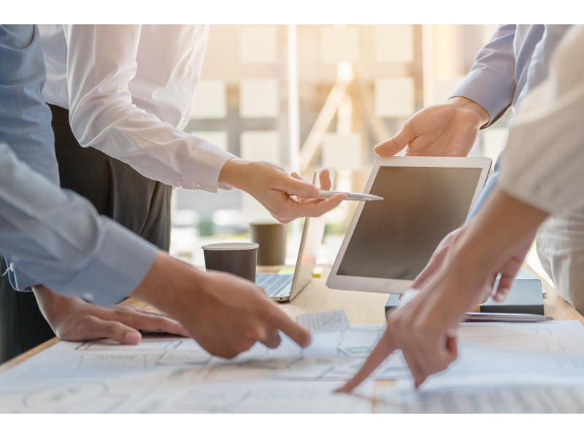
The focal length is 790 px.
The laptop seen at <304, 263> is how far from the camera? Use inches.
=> ~45.8 inches
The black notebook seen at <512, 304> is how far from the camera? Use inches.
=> ~38.4 inches
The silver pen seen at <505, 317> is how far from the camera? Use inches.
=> ~37.5 inches
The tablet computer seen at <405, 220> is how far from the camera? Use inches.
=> ~42.6 inches
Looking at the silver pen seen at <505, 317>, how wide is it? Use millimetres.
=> ~11 millimetres
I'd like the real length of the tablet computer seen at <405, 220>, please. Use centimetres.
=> ~25.2 centimetres
